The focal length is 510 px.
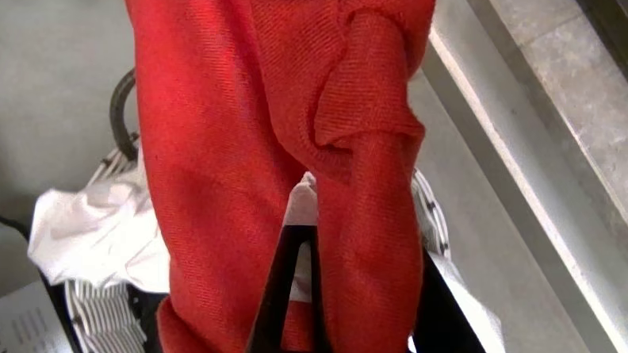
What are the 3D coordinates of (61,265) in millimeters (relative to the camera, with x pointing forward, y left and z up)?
(452, 228, -80)

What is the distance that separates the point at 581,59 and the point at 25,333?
67.4cm

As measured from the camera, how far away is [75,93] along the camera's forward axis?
2.684 feet

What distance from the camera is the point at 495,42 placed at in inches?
24.98

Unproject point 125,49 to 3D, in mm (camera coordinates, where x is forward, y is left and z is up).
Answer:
(840, 306, 204)

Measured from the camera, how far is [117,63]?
834mm

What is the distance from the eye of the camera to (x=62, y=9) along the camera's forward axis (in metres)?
0.843

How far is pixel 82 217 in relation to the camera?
1.514 feet

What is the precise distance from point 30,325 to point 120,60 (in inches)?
18.16

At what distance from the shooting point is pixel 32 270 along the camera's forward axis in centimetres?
54.2

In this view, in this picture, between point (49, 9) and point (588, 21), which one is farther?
point (49, 9)

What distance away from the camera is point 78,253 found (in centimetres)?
45.2

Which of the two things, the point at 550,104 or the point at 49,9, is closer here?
the point at 550,104

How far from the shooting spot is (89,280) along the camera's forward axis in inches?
18.01

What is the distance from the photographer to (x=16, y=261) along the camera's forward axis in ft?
1.784

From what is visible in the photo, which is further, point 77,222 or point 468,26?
point 468,26

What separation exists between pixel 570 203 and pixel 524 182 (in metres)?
0.082

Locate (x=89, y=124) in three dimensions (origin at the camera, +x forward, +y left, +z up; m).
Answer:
(0.810, 0.355, 0.081)

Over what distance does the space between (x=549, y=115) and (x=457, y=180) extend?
242mm

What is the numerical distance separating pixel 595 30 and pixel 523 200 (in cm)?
27.2

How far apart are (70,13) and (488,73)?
0.657m
